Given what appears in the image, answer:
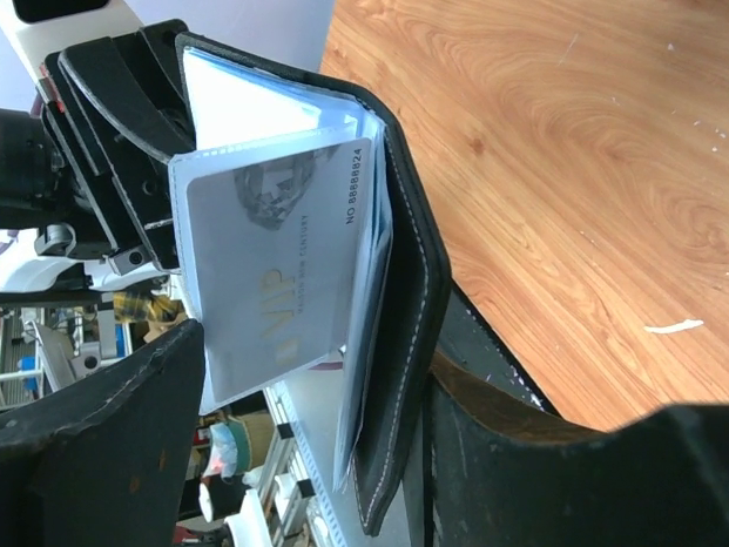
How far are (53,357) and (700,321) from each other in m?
0.82

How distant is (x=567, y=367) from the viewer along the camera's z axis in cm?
38.0

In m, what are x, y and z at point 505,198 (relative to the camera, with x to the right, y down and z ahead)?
(0.112, -0.060, 0.420)

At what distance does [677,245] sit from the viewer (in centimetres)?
30.7

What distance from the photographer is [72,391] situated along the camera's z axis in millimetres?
87

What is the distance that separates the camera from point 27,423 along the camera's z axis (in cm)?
6.9

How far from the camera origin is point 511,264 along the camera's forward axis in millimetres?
420

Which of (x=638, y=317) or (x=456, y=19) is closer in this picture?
(x=638, y=317)

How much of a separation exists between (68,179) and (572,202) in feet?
1.08

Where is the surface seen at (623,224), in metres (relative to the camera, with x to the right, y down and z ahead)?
(0.163, -0.031, 0.335)

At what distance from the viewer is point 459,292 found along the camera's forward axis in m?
0.48

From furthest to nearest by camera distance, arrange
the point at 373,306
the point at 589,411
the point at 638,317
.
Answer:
the point at 589,411 → the point at 638,317 → the point at 373,306

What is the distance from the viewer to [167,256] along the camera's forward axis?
21.5 centimetres

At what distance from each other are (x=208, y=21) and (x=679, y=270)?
0.62 meters

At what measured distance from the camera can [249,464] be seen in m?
2.93

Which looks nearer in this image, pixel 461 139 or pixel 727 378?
pixel 727 378

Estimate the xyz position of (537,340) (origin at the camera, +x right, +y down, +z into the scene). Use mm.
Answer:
(132, 52, 404)

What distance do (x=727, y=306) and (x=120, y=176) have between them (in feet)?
1.03

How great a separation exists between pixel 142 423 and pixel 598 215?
330mm

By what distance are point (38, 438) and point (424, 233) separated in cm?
6.9

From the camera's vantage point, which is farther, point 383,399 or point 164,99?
point 164,99

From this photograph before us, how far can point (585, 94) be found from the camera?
1.148 ft

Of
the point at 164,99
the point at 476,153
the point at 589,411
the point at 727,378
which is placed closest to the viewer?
the point at 164,99
